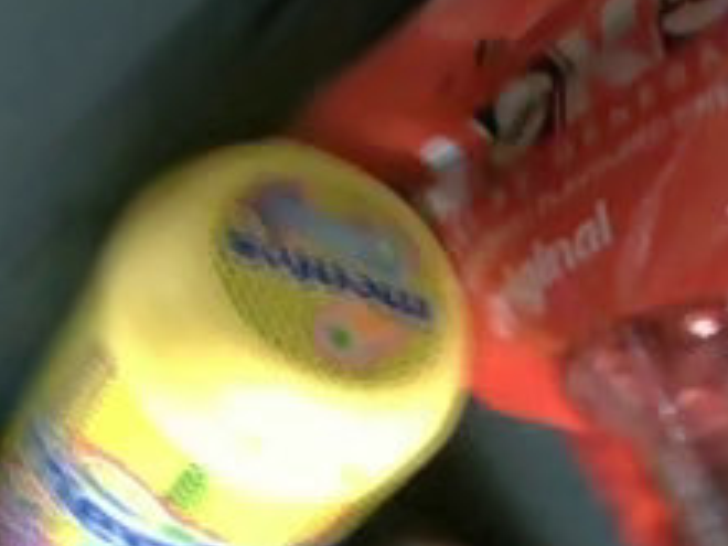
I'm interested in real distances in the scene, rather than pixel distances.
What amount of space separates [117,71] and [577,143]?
0.392 ft

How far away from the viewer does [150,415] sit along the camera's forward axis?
156mm

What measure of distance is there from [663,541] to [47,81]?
164mm

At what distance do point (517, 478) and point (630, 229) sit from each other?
0.249 ft

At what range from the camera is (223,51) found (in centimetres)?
22.7

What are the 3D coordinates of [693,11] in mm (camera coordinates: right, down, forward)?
(45, -36, 147)

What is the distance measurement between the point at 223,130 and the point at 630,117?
102 millimetres

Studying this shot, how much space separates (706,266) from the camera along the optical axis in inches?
5.88

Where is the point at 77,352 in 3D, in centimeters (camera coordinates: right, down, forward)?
(-4.3, 1.2, 16.5)

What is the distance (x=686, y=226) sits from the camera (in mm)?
149

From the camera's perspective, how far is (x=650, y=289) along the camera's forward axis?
0.15m

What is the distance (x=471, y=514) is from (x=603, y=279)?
0.08 meters

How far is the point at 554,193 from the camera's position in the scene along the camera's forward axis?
0.16 metres

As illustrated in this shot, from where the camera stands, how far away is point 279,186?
0.533 feet

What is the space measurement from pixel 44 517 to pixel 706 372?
0.352ft

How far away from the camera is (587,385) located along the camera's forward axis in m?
0.16

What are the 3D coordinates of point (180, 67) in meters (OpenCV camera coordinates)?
(-0.038, -0.043, 0.231)

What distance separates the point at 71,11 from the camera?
0.24 meters
